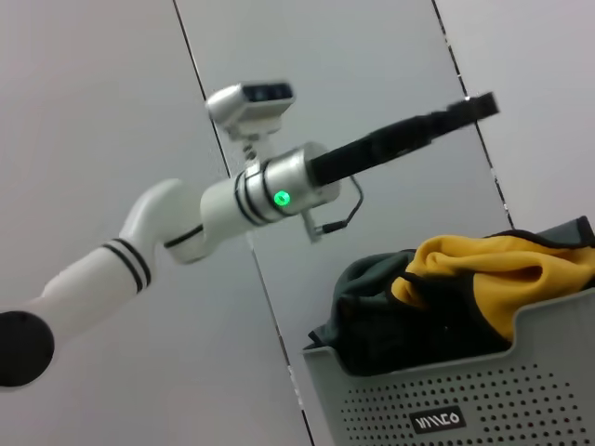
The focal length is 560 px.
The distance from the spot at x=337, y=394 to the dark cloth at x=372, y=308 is 4.1 in.
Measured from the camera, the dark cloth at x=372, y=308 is 25.3 in away.
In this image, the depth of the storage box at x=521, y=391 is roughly 20.4 in.
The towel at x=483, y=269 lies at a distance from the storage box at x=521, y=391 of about 4.6 in.
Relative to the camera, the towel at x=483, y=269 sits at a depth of 22.2 in.
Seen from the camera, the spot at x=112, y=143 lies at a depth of 33.2 in.
